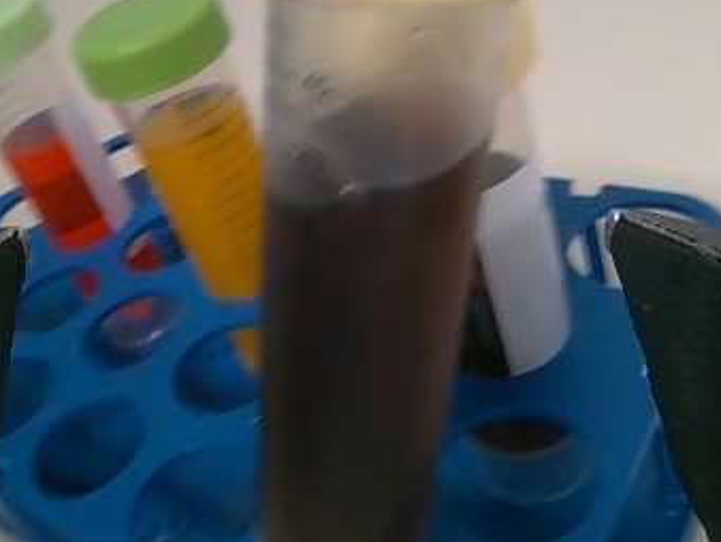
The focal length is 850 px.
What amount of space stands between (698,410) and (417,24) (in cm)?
4.8

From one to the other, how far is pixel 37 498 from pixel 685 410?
136 millimetres

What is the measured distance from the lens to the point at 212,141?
191 mm

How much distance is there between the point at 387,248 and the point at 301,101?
0.020 meters

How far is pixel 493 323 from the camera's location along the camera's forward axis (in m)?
0.160

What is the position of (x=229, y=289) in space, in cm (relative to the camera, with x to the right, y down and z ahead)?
(-3.3, 0.5, 21.2)

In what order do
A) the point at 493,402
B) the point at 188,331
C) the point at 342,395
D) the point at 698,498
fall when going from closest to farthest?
the point at 698,498
the point at 342,395
the point at 493,402
the point at 188,331

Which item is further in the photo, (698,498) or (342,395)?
(342,395)

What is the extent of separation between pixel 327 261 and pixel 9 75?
15.7 cm

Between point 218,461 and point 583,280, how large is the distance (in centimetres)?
8.5

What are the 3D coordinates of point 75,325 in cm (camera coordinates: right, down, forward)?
(-7.7, 1.5, 22.4)

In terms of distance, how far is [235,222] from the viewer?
203 mm

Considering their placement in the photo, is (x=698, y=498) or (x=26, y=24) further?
(x=26, y=24)

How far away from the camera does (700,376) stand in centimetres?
8.9

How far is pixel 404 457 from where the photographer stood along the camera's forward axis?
121 mm

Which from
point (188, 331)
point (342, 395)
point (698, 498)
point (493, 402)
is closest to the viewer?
point (698, 498)

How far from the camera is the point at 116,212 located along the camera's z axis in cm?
25.7

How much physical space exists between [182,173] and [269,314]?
87mm

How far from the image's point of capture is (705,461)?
9.0 centimetres

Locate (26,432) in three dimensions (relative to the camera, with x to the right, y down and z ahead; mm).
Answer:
(-78, 38, 194)

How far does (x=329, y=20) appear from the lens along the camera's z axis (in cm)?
9.2

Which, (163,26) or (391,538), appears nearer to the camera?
(391,538)

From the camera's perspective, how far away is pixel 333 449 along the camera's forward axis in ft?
0.387
